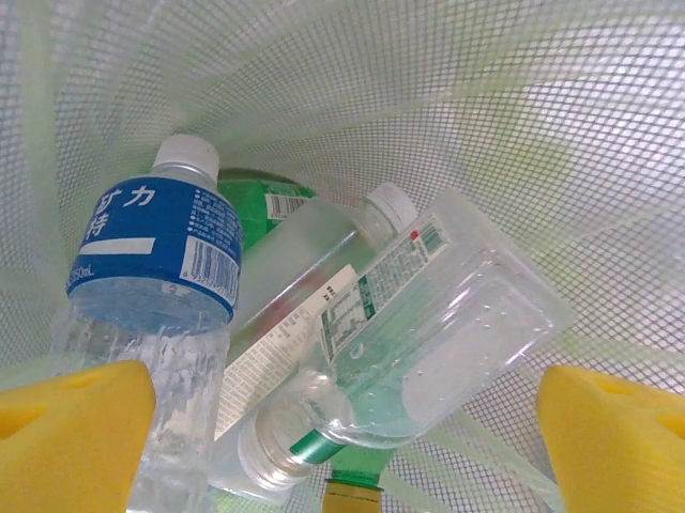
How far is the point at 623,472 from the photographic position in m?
0.067

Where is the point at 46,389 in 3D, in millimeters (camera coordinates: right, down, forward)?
(-54, 25, 77)

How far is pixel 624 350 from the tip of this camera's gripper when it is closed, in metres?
0.488

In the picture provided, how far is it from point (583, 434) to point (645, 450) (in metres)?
0.016

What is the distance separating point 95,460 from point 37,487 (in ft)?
0.045

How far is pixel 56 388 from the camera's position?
7.7cm

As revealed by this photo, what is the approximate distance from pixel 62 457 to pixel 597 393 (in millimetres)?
93

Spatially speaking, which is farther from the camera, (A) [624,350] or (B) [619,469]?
(A) [624,350]

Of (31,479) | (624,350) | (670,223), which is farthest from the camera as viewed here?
(624,350)

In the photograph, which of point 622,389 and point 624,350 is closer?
point 622,389

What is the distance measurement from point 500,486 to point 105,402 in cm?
46.4

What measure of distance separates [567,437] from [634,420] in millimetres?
19

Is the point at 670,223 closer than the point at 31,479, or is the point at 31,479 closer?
the point at 31,479

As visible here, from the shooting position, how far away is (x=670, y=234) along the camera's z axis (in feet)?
1.095

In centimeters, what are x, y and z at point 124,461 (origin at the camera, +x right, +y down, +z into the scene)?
(-4.5, 4.3, 8.6)

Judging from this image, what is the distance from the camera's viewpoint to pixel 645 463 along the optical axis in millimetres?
62

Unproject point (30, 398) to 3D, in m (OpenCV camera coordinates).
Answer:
(-0.055, 0.026, 0.074)

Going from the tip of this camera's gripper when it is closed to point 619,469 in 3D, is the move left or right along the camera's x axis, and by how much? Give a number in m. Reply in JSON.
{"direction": "right", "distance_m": 0.045}

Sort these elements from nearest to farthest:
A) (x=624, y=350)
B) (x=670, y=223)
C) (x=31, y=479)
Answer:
(x=31, y=479) → (x=670, y=223) → (x=624, y=350)

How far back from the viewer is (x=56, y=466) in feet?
0.216

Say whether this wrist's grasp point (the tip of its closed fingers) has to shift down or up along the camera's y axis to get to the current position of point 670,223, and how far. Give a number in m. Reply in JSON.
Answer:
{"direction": "up", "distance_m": 0.054}

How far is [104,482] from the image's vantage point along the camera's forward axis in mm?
79

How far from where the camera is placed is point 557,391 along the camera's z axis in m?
0.087

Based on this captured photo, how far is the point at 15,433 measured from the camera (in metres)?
0.067

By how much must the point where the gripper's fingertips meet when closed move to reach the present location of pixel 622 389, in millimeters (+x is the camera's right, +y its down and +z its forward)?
(52, -4, -17)

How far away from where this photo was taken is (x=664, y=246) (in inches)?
13.64

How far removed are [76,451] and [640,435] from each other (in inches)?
3.62
